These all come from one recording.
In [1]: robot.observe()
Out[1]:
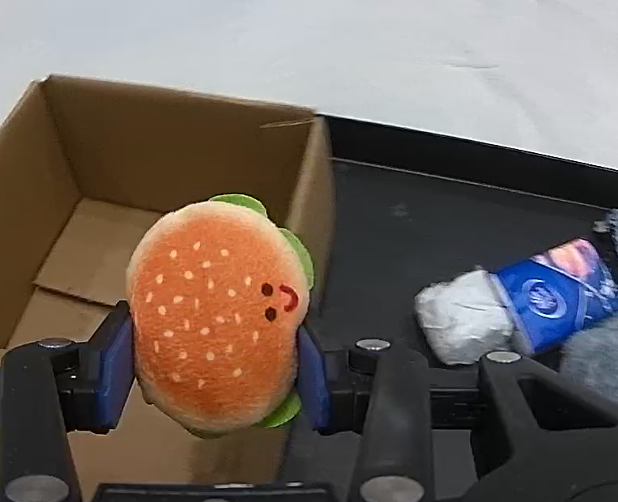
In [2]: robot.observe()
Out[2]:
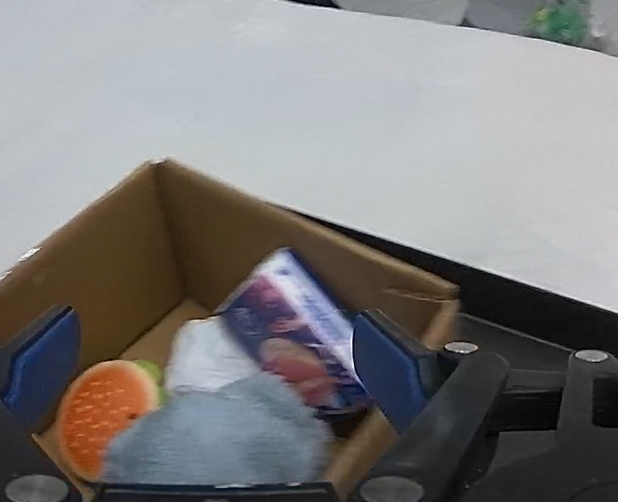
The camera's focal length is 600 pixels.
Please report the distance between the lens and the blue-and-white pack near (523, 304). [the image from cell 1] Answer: About 0.309 m
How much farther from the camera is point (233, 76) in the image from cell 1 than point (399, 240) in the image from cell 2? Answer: 0.062 m
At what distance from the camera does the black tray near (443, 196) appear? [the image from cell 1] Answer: About 0.375 m
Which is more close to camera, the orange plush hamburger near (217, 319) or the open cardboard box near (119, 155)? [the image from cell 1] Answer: The orange plush hamburger
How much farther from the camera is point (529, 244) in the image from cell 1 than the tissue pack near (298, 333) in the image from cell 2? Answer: 0.109 m
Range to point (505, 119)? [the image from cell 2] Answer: About 0.472 m
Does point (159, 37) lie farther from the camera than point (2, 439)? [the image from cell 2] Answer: Yes
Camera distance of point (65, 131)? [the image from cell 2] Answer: About 0.506 m
